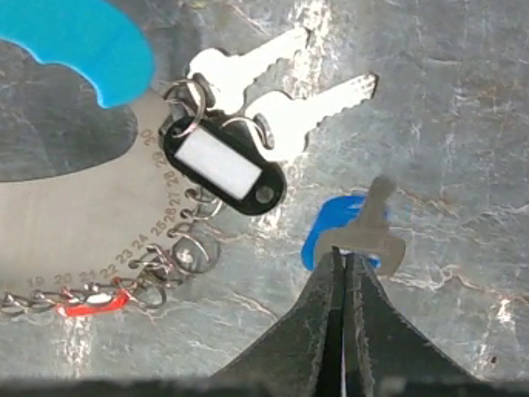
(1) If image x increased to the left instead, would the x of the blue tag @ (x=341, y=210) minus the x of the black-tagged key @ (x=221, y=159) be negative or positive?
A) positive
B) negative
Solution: B) negative
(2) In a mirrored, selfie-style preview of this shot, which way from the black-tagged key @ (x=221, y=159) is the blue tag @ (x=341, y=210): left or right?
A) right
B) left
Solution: B) left
